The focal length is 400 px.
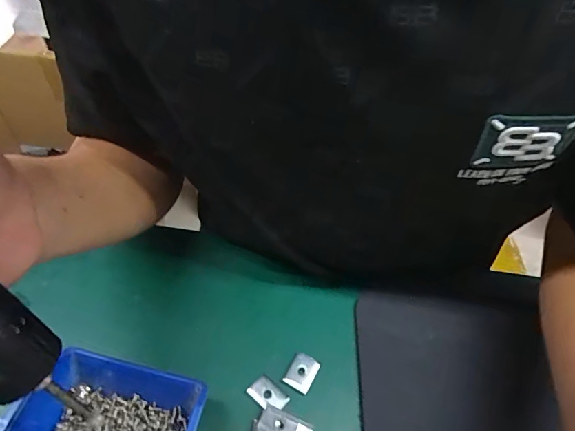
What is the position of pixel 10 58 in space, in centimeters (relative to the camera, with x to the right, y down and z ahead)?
(-70.1, -39.6, 96.5)

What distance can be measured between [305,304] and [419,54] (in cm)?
23.4

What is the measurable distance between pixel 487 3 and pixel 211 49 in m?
0.131

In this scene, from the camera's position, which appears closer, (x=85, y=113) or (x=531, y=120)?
(x=531, y=120)

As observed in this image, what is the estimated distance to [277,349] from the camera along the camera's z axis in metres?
0.329

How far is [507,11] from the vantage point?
17.4 centimetres

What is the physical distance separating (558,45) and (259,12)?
133 millimetres

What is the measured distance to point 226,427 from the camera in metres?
0.288

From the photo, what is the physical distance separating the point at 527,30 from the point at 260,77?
123 mm

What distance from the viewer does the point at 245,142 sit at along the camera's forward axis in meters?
0.249

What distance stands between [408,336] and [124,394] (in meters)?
0.231

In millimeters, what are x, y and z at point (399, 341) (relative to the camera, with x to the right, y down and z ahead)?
(94, 107, 344)

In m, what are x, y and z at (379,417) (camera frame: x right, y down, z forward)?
(0.069, 0.153, 0.304)

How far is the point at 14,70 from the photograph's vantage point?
0.968 meters

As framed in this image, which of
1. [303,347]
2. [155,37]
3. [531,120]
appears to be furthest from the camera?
[303,347]

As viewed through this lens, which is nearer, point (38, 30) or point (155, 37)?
point (155, 37)

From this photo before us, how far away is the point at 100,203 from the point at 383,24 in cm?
18.8

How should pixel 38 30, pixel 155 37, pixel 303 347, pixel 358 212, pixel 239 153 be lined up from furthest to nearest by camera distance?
pixel 38 30, pixel 303 347, pixel 358 212, pixel 239 153, pixel 155 37

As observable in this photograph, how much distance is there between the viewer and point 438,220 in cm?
27.7

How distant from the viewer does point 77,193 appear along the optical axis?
22.2 centimetres

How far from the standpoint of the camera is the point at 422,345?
1.119ft

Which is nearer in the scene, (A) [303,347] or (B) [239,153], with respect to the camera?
(B) [239,153]

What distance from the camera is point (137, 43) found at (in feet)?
0.744
